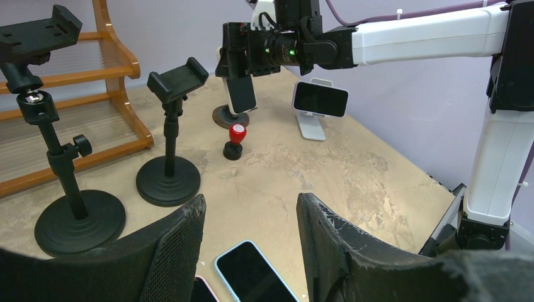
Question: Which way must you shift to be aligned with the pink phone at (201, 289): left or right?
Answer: Left

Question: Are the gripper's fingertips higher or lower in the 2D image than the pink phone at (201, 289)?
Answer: Higher

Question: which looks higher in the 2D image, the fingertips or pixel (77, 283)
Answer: The fingertips

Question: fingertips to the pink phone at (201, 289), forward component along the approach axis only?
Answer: Approx. 3.2cm

